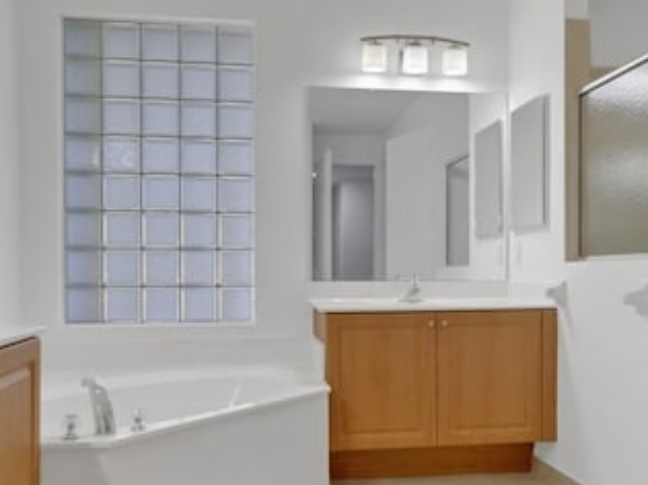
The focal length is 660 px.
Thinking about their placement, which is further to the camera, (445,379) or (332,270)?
(332,270)

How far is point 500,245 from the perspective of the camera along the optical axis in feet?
11.8

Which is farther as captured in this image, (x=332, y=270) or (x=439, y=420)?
(x=332, y=270)

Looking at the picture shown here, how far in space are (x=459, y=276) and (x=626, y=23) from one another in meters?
1.61

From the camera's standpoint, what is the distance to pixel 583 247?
2.94m

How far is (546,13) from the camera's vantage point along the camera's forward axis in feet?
10.5

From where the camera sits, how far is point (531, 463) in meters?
3.12

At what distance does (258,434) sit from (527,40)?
238 centimetres

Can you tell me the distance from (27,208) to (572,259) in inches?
103

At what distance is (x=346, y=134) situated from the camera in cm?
356

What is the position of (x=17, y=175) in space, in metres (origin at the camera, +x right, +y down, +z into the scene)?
(-1.49, -0.32, 3.33)

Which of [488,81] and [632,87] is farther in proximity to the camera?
[488,81]

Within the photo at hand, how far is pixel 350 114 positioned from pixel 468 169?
0.71 m

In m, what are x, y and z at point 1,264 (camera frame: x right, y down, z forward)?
(-1.46, 0.11, 3.06)

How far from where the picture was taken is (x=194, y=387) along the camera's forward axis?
3050 mm

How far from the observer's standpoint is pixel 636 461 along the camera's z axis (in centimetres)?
231

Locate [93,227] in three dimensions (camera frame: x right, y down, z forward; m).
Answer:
(-1.18, -0.07, 3.48)

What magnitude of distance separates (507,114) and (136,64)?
6.47ft

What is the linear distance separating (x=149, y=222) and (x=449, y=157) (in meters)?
1.65

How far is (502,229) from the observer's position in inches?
141

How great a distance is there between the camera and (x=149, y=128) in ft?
11.6
